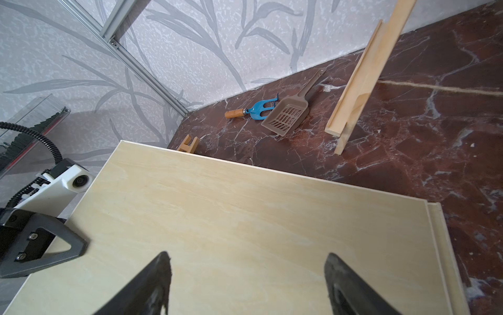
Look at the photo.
Distance the end effector must still advance to draw level with the brown slotted scoop (millimetres)? Leave out the unit.

384

Is the brown slotted scoop to the gripper's left or to its right?

right

